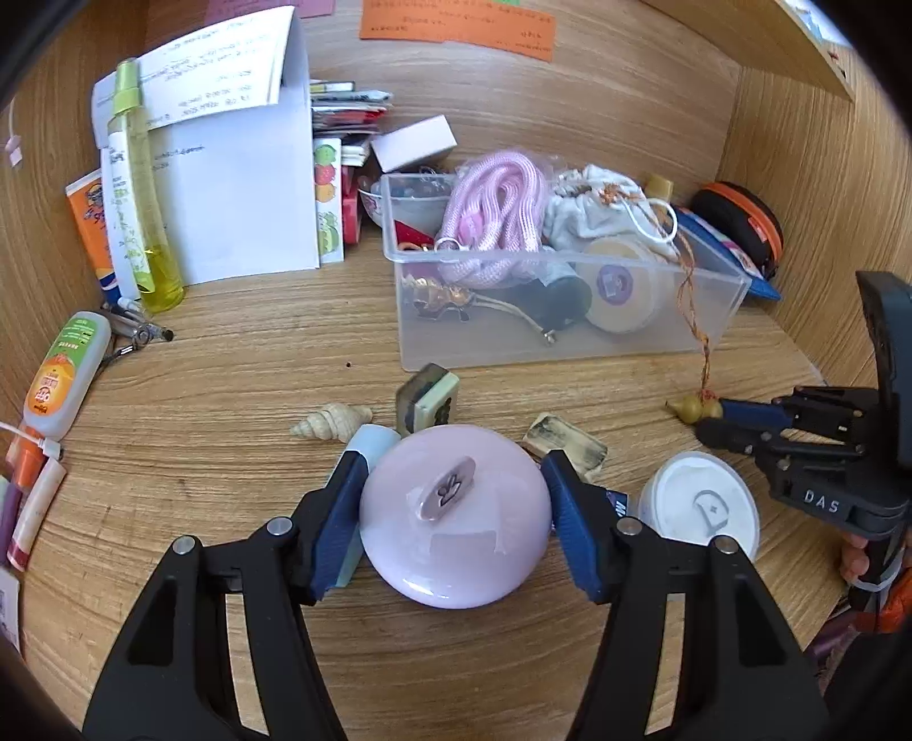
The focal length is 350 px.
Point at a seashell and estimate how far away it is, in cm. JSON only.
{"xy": [330, 423], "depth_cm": 15.0}
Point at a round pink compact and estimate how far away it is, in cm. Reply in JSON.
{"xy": [456, 516], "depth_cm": 8.9}
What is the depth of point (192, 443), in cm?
14.2
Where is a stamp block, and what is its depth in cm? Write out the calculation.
Pixel: (427, 399)
Opposite edges: (395, 407), (458, 386)
Span in pixels = √((458 - 395)² + (407 - 386)²) = 66 px
True span ≈ 2.8 cm
Distance from the camera = focal length · true span / span in pixels = 350 · 2.8 / 66 = 14.8 cm
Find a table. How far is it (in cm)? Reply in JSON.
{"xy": [228, 364], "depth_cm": 18.4}
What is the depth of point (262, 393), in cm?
17.2
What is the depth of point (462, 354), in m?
0.19
